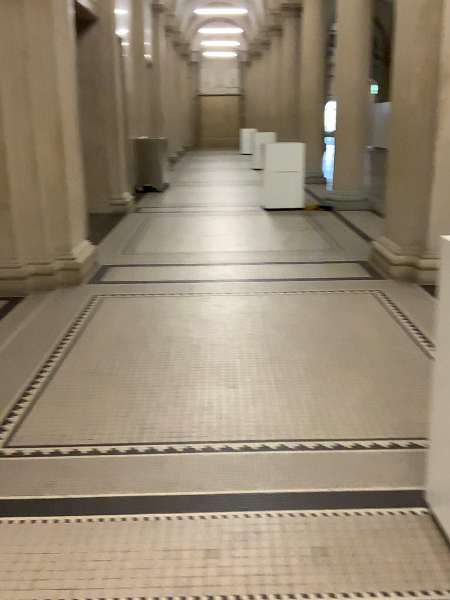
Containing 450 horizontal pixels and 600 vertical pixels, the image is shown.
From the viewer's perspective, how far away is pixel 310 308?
4.85 meters

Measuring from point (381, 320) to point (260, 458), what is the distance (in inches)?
80.8

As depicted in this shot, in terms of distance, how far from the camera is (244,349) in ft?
13.4

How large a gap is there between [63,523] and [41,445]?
0.62 m

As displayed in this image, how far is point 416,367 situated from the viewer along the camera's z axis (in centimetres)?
374

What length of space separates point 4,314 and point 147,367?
162 cm

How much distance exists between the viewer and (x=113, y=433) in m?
3.04

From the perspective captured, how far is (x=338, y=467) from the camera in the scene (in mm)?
2693

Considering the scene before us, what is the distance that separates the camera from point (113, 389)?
11.6 ft

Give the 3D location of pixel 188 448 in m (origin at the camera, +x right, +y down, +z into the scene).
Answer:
(-0.16, 0.64, 2.88)

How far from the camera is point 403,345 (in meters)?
4.09

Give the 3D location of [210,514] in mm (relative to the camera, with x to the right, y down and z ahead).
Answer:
(-53, 773, 2405)

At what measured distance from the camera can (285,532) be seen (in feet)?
7.49

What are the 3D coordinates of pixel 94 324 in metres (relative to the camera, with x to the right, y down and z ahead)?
(-0.90, 0.17, 4.63)

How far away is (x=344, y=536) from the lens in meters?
2.26
